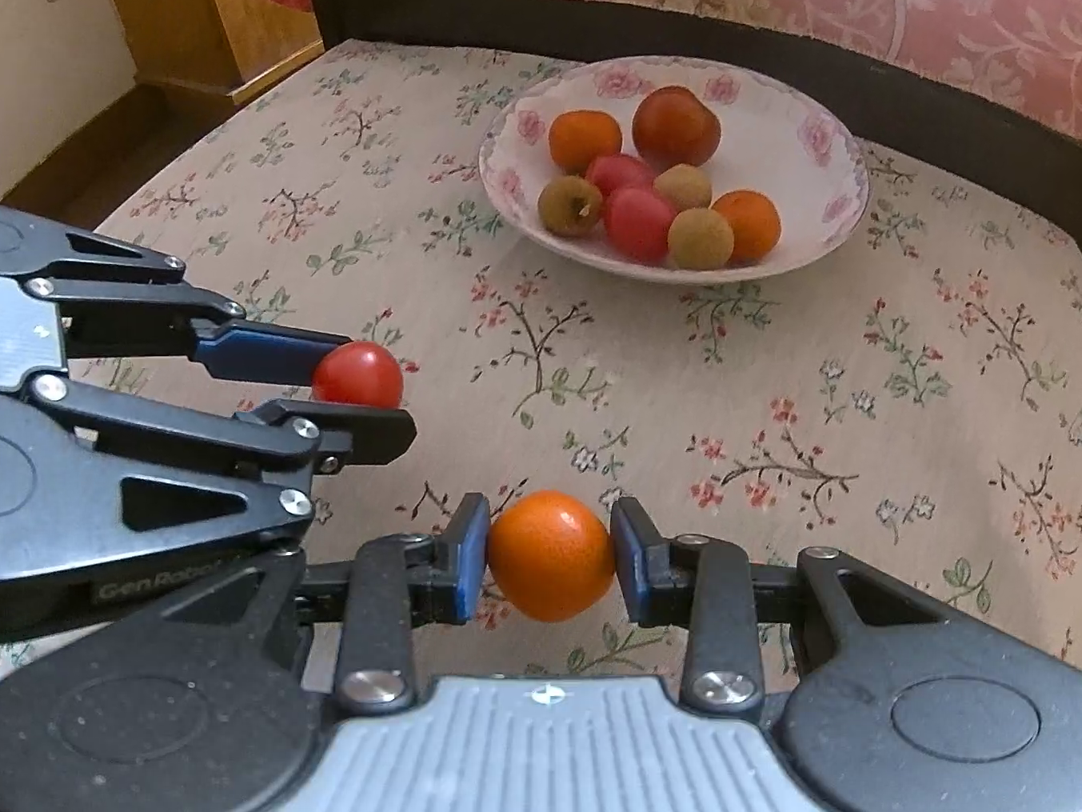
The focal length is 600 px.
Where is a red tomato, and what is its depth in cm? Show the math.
Pixel: (357, 374)
Edges: (316, 368), (403, 378)
Span in pixels = sqrt((403 - 316)^2 + (378 - 368)^2) = 88 px
Actual span: about 2.7 cm
Depth = focal length * actual span / span in pixels = 600 * 2.7 / 88 = 18.4 cm
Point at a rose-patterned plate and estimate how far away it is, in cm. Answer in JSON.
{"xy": [783, 146], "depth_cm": 28.0}
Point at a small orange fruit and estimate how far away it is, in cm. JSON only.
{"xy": [579, 135], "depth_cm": 26.7}
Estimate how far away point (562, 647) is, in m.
0.17
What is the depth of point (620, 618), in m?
0.17
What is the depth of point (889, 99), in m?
0.27
